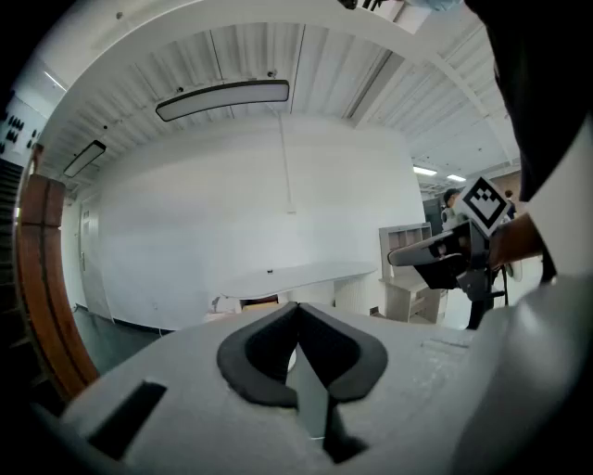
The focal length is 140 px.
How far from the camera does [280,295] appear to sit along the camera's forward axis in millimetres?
876

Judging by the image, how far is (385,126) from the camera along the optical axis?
174.6cm

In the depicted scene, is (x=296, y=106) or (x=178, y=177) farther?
(x=296, y=106)

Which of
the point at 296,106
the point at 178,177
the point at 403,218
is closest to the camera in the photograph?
the point at 178,177

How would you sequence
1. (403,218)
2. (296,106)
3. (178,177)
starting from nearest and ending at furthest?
(178,177) → (296,106) → (403,218)

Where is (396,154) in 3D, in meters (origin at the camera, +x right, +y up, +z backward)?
(1.539, 1.246, -1.712)

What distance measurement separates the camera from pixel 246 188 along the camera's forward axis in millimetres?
1352

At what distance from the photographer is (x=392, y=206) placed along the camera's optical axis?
1.608 metres

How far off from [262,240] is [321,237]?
1.973 feet

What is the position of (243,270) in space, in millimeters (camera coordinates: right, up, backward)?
(-518, -345, -1296)

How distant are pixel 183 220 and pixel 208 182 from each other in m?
0.480

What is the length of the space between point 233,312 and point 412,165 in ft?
10.294

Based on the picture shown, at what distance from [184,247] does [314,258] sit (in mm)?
1354

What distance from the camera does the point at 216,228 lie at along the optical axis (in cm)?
128.3

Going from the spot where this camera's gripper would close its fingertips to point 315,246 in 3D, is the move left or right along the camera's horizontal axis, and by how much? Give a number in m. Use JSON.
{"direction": "right", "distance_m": 0.188}

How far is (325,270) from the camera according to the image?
1.082 meters

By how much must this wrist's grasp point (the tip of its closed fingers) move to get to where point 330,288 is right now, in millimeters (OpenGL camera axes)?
(353, -520, -1300)

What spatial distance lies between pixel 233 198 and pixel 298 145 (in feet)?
3.160

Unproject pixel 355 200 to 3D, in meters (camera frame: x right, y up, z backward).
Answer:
(0.682, 0.397, -1.523)

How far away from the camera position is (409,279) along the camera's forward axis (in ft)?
4.227

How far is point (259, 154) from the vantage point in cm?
139.5

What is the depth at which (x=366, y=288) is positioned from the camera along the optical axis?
3.176ft

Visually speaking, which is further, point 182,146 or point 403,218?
point 403,218

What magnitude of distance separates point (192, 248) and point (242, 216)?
62.0cm

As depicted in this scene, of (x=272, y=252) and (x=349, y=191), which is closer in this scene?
(x=272, y=252)

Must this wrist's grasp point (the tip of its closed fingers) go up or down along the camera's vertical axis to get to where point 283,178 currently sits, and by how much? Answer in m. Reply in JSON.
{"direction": "up", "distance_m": 0.653}

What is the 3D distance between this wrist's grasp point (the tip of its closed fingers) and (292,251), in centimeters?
127.2
